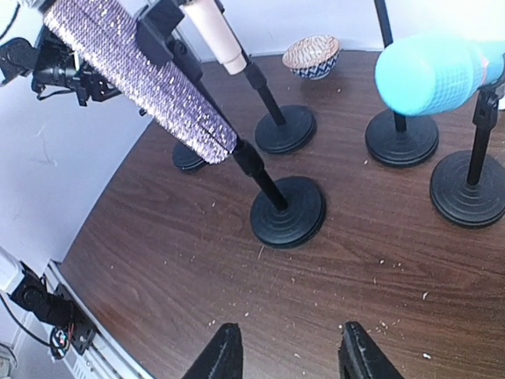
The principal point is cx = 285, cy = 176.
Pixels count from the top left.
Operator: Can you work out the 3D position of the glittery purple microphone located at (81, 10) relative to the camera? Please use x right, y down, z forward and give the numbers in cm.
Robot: (-11.4, -9.2, 12.1)
